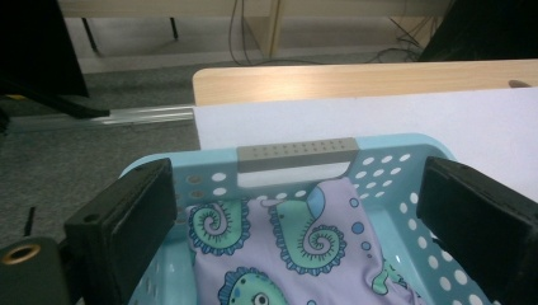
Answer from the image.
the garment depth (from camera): 188 mm
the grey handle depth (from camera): 167 mm
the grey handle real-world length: 78 mm
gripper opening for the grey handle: 15 mm
